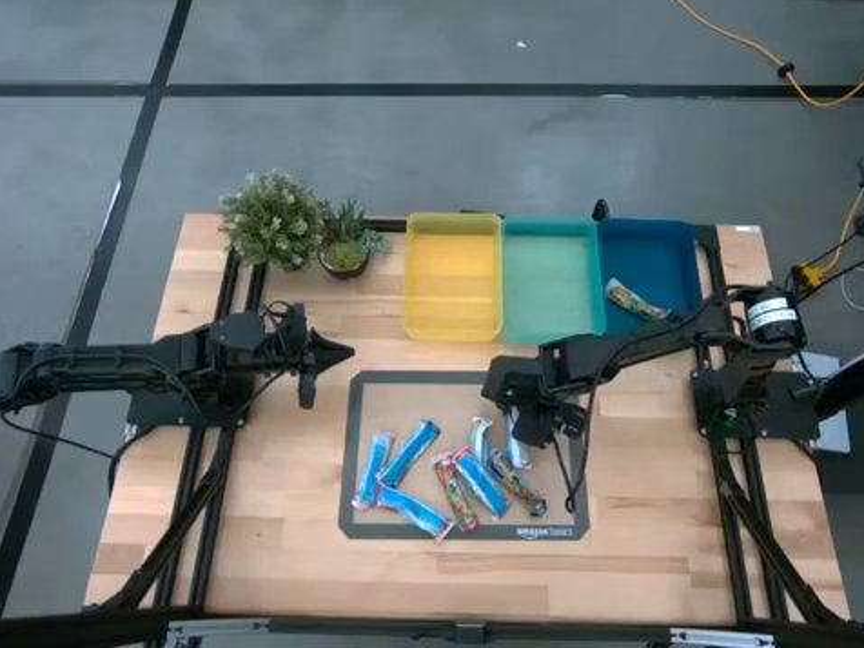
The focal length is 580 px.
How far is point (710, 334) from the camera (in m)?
0.686
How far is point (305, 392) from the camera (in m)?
0.879
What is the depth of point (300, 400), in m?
0.895
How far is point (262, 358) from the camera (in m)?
0.900
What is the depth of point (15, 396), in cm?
80.6
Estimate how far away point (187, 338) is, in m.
0.871
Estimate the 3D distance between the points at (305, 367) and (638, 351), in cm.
50.8
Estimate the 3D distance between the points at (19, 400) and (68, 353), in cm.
9.9
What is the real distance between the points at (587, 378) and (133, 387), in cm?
69.5
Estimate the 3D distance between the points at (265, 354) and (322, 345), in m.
0.094
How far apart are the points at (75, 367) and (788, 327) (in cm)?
93.8
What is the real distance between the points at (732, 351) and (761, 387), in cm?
22.7
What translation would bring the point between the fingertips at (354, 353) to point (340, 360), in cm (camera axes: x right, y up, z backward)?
-2.2, -1.1, 1.4
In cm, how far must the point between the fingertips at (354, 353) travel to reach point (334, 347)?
3.6
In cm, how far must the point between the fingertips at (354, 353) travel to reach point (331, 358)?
4.9
